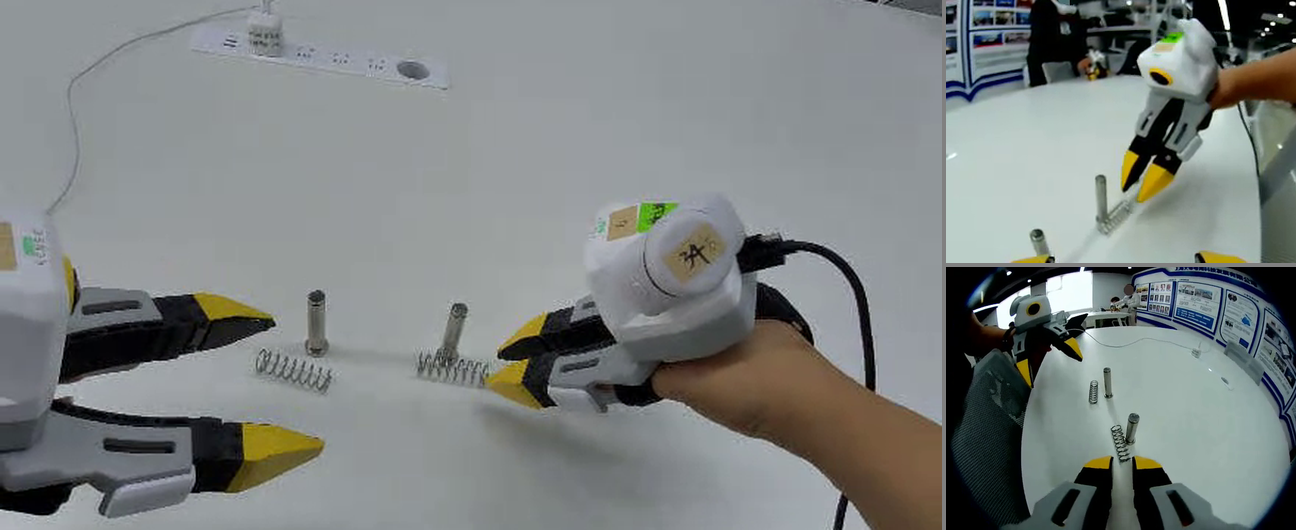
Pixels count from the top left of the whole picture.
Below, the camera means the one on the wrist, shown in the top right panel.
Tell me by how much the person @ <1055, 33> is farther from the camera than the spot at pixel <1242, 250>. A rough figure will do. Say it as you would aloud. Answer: one hundred twenty-one centimetres
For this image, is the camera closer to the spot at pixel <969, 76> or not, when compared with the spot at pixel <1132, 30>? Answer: yes
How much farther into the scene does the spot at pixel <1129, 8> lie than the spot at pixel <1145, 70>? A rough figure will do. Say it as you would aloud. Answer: two hundred seventy-nine centimetres
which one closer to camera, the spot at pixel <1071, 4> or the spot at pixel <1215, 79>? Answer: the spot at pixel <1215, 79>
